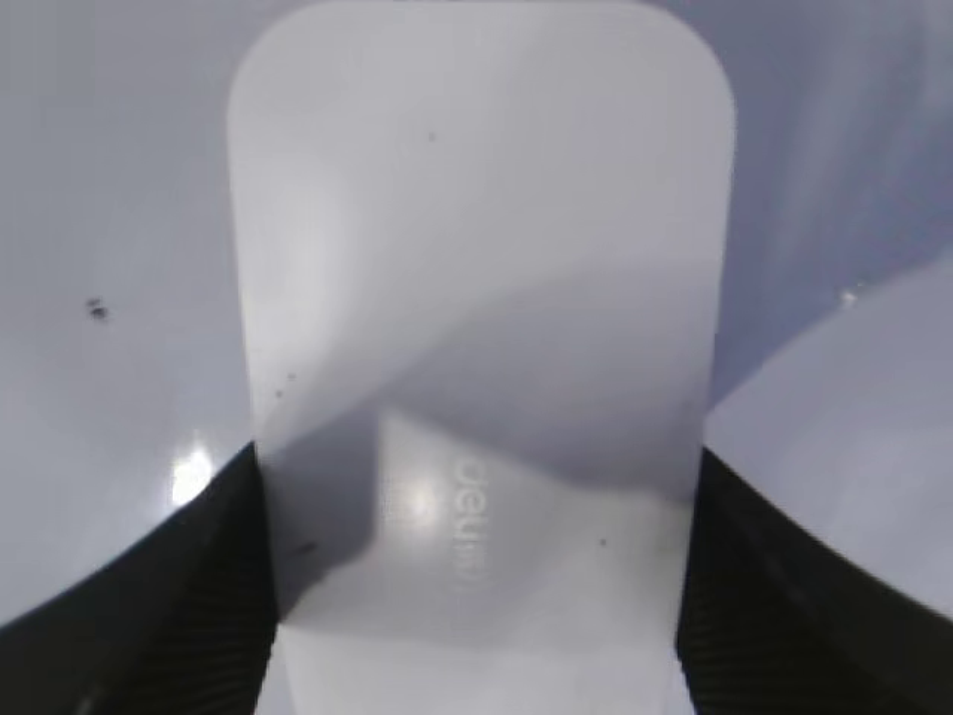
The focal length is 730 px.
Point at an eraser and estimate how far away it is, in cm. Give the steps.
Pixel: (477, 298)
Opposite edges: (247, 357), (712, 357)
Size in pixels = 712 - 247 = 465 px
True size: about 6.0 cm
Depth = focal length * true size / size in pixels = 730 * 6.0 / 465 = 9.4 cm
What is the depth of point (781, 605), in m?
0.08
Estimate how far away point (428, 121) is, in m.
0.09
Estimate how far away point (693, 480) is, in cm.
9.9
